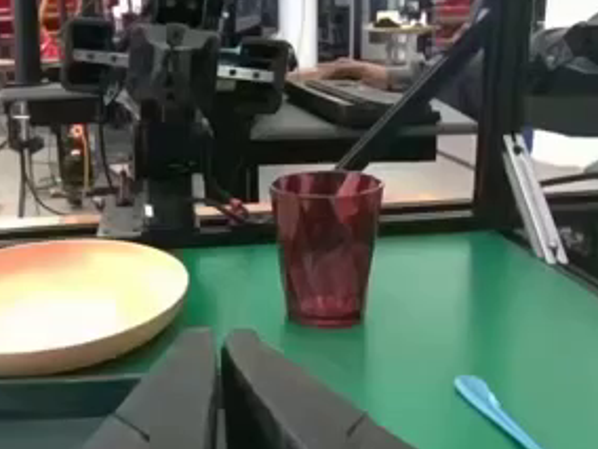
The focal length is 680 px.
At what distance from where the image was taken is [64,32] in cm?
55.2

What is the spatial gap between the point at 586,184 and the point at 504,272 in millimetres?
329

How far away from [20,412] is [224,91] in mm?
312

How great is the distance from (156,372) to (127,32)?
0.54 metres

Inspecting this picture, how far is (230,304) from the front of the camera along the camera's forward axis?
0.61 meters

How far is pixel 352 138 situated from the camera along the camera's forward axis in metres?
1.17

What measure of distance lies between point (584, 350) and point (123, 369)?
0.34 meters

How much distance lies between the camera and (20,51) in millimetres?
1151

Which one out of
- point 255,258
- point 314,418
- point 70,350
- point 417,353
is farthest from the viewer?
point 255,258

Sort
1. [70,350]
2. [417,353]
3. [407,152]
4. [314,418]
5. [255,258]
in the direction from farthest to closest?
[407,152], [255,258], [417,353], [70,350], [314,418]

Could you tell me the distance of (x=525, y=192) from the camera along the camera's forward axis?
31.65 inches

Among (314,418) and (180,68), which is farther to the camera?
(180,68)

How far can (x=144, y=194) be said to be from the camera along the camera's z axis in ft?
2.67

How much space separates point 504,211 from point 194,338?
0.78 meters

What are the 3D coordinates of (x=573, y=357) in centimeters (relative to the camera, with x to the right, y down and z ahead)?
(19.3, 9.6, 53.8)

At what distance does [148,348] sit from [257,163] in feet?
2.30

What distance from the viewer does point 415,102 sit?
2.718 ft

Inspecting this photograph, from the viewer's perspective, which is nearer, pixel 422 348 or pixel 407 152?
pixel 422 348

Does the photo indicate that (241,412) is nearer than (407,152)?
Yes

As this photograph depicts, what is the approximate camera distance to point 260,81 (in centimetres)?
58.4

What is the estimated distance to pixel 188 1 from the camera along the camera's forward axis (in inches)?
22.83

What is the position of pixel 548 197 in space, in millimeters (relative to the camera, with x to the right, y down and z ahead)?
(297, -33, 915)

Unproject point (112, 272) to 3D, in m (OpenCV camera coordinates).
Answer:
(-0.181, 0.047, 0.642)
